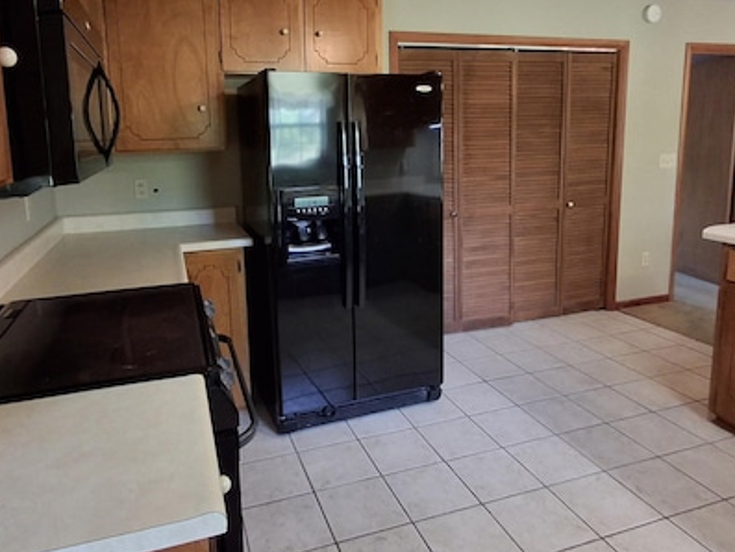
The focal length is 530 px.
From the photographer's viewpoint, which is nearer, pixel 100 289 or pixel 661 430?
pixel 100 289

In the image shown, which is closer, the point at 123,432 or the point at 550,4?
the point at 123,432

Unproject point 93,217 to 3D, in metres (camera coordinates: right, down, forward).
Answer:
(-1.48, -0.32, 2.77)

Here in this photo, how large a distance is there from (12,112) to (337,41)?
2.10m

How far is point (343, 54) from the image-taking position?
2779 mm

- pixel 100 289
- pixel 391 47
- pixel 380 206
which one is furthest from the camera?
pixel 391 47

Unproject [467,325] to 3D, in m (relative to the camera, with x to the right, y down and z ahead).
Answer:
(0.68, 0.32, 3.79)

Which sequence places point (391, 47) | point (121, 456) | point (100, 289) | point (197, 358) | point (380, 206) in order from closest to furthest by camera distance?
1. point (121, 456)
2. point (197, 358)
3. point (100, 289)
4. point (380, 206)
5. point (391, 47)

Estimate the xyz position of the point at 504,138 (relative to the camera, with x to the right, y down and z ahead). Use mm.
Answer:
(918, -948, 3552)

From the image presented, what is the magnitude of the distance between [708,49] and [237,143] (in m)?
3.54

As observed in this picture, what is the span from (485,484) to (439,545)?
0.40 m

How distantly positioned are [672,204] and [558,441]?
2561 mm

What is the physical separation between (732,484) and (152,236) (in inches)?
108

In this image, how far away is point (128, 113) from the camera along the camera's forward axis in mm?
2476

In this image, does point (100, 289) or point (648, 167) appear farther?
point (648, 167)

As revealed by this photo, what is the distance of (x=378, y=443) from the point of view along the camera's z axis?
8.30 ft

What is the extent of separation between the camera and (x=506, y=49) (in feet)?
11.2

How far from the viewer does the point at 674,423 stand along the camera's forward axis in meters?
2.67

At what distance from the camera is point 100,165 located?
4.57 feet

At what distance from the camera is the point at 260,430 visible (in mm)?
2669

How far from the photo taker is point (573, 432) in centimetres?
260

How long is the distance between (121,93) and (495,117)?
7.55 ft

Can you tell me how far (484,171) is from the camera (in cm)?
355
